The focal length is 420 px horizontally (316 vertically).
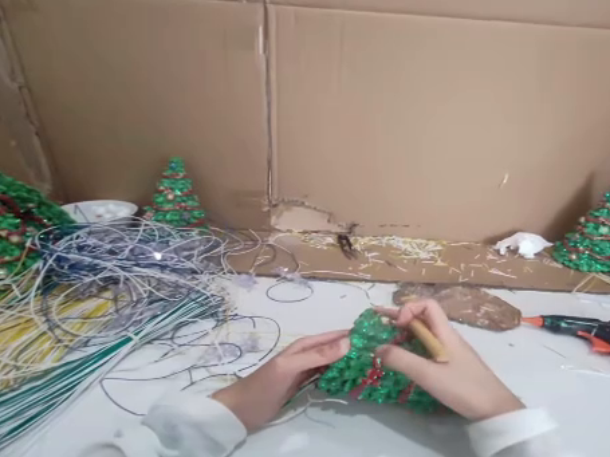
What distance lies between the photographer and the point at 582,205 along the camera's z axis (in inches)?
25.92

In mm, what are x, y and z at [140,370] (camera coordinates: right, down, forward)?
(-150, 177, 423)

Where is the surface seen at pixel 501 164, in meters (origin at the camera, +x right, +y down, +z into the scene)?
(0.318, -0.137, 0.639)

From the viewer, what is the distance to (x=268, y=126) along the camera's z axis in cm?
65.5

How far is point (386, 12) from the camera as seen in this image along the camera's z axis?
0.543m

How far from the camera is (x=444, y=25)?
0.543 metres

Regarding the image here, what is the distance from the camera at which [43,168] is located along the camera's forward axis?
0.729 meters

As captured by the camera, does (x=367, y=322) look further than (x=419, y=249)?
No

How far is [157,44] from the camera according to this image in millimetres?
609

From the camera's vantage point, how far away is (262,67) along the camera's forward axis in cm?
60.6

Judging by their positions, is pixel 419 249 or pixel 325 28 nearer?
pixel 325 28

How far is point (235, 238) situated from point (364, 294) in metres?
0.267

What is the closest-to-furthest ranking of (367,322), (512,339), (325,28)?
(367,322) → (512,339) → (325,28)

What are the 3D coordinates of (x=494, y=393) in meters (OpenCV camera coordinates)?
(0.130, 0.150, 0.272)

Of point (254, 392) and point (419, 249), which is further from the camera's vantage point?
point (419, 249)

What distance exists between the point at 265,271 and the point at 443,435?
0.347 meters

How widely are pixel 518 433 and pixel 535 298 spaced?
1.116ft

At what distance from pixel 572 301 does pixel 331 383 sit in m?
0.388

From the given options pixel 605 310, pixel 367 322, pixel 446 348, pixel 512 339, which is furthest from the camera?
pixel 605 310

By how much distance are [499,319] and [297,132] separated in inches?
17.92

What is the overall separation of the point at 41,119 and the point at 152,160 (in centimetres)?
16.7

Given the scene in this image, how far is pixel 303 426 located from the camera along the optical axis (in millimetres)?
350

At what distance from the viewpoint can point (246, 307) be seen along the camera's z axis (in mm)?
532
